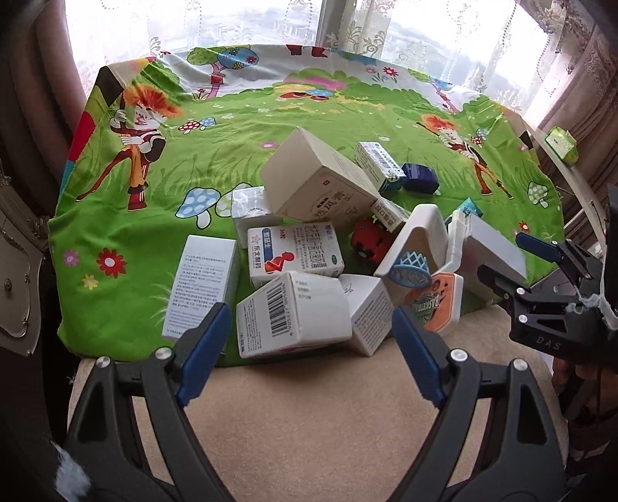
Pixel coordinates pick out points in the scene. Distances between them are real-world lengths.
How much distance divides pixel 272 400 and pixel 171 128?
39.4 centimetres

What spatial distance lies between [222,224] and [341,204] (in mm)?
115

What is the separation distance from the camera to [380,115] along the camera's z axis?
40.0 cm

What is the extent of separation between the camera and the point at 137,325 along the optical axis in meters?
0.155

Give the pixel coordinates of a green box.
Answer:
(561, 143)

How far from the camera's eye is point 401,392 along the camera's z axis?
0.369 ft

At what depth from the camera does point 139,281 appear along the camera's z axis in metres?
0.178

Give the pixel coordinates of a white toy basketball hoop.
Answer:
(420, 248)

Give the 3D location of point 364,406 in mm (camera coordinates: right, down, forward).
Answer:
(29, 92, 106)

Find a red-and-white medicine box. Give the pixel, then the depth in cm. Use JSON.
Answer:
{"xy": [295, 251], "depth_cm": 17.1}

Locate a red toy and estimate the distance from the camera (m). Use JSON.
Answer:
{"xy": [368, 240], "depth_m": 0.200}

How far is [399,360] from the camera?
140 mm

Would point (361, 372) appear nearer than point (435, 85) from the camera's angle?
Yes

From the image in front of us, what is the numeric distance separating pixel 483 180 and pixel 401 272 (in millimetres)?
345

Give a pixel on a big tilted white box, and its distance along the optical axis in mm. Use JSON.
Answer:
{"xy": [316, 181], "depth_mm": 152}

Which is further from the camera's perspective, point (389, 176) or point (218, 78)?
point (218, 78)

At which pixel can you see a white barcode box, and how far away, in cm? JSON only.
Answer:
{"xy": [291, 313], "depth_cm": 11.3}

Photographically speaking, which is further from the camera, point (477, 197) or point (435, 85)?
point (435, 85)

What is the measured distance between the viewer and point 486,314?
191mm

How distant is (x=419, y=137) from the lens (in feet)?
1.245

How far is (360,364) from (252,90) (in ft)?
1.598

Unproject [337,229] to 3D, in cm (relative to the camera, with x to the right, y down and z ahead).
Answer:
(2.2, -1.0, 21.0)

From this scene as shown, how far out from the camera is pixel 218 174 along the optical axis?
258 millimetres
